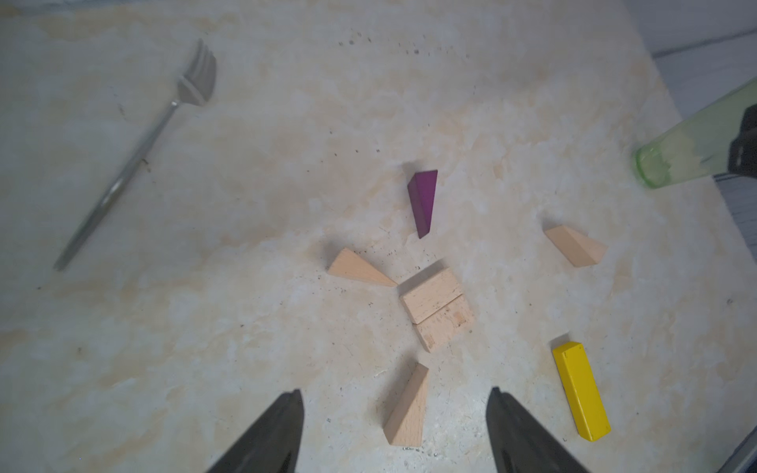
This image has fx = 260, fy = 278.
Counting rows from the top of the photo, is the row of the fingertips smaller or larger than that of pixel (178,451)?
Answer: smaller
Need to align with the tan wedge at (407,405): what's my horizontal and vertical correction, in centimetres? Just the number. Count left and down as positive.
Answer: [-1.9, 12.8]
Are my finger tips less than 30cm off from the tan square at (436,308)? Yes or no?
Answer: yes
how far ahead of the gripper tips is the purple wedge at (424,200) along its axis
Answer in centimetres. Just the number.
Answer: 18.6
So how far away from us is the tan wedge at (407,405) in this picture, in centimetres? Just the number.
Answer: 22.7
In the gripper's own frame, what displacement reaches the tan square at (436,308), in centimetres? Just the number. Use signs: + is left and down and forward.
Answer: [-5.0, 7.7, 14.1]
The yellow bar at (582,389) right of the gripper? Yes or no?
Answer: yes
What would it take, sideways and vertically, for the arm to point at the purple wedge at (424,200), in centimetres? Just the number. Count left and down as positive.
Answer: [-3.9, -0.9]
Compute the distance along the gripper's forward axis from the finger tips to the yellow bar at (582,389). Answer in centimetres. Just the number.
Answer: 12.2
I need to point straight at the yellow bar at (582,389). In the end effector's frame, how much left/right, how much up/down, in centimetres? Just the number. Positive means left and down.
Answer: [-20.7, 16.2]
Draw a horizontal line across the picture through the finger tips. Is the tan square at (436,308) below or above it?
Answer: above
